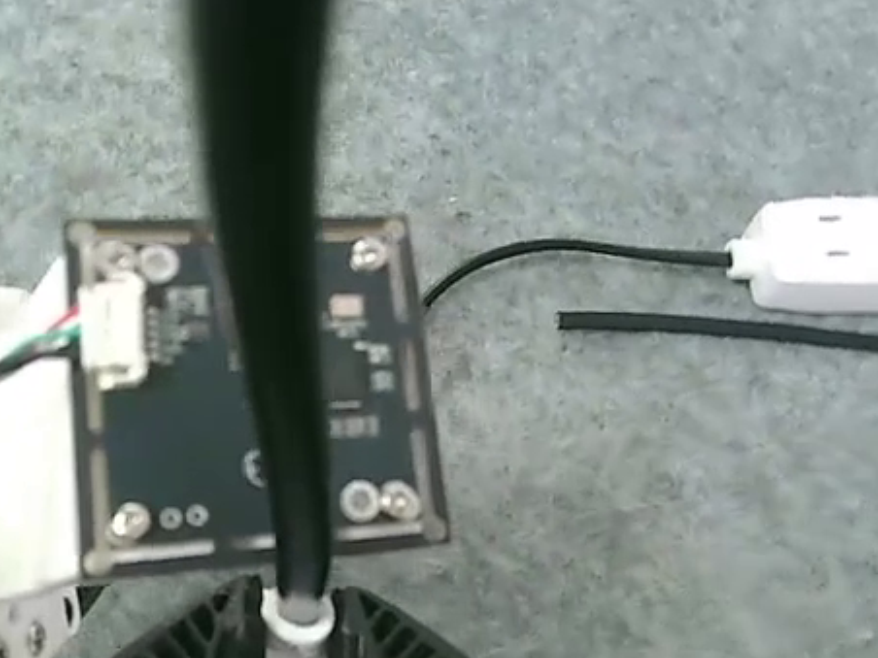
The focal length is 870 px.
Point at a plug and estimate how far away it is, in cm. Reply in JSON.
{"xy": [810, 255], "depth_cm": 24.5}
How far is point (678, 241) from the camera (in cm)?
26.5
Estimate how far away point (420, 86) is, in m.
0.280
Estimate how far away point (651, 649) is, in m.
0.228
